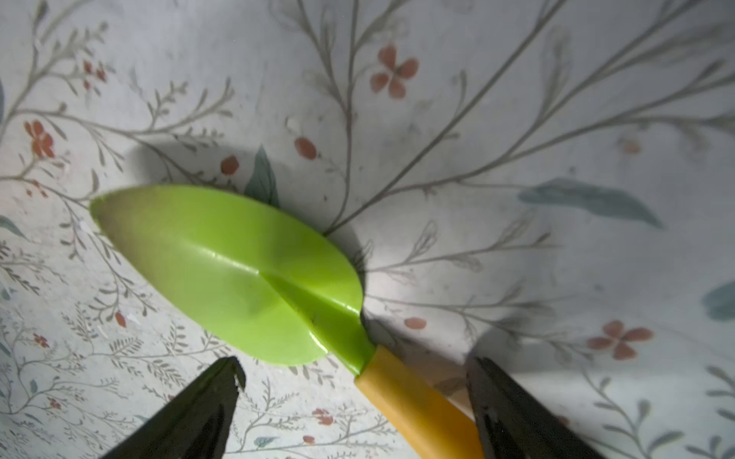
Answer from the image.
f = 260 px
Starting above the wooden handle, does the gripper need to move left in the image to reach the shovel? yes
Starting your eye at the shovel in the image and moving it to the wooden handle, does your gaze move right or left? right
